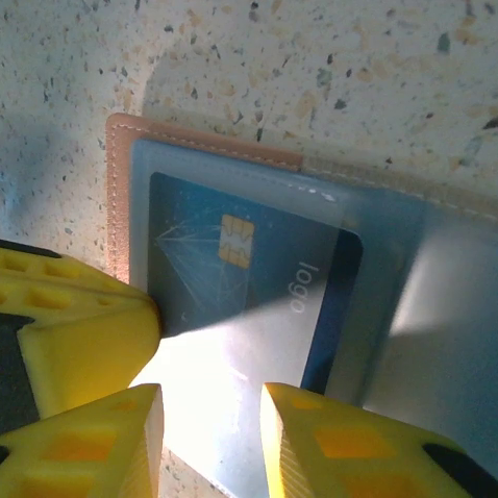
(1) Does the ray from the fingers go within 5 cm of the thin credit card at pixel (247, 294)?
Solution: Yep
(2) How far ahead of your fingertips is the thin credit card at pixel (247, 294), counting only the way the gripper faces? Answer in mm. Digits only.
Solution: 12
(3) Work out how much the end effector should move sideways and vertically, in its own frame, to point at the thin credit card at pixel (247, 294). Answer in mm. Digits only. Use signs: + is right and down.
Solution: [8, -22]
